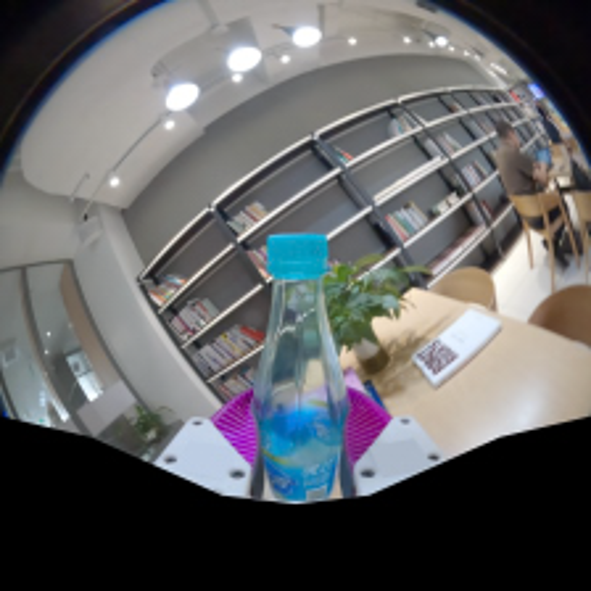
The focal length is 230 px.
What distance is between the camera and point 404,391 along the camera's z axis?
49.3 cm

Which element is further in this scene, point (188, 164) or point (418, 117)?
point (188, 164)

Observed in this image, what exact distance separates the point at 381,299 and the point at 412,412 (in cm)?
28.1

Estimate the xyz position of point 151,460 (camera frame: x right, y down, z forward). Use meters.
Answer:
(-1.309, 1.499, 1.309)

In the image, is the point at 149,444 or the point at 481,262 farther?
the point at 481,262

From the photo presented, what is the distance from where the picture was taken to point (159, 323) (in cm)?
194.1

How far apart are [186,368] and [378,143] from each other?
289.3cm

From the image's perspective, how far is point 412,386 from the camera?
0.489m

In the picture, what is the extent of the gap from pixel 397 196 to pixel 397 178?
0.201 meters

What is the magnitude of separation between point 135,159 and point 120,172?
0.215m

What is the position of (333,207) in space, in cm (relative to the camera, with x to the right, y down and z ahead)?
(34.0, -80.0, 198.8)

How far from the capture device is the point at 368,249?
6.598 feet

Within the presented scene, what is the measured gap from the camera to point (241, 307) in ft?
7.053

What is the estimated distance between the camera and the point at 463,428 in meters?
0.271

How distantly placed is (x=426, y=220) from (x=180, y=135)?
102.74 inches

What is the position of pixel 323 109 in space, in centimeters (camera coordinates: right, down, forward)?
(28.3, -196.9, 183.9)

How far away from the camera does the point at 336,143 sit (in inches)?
73.76

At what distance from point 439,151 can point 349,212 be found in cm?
119.6

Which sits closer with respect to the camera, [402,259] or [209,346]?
[402,259]

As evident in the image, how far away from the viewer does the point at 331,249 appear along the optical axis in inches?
80.05

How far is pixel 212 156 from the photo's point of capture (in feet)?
6.554
